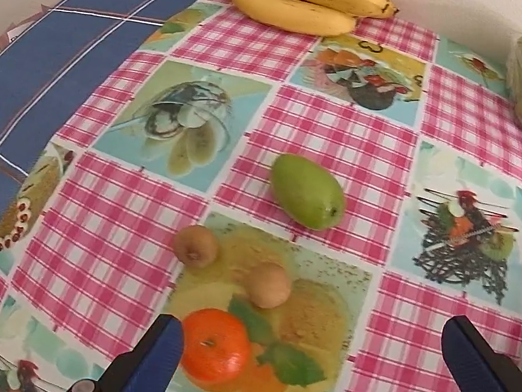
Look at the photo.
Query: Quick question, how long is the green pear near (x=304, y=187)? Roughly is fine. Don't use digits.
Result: Two inches.
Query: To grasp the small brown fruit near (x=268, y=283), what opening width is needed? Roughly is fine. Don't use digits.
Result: One inch.
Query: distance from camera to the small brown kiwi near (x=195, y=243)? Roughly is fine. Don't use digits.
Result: Seven inches.
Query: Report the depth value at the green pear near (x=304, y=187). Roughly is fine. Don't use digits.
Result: Eight inches.
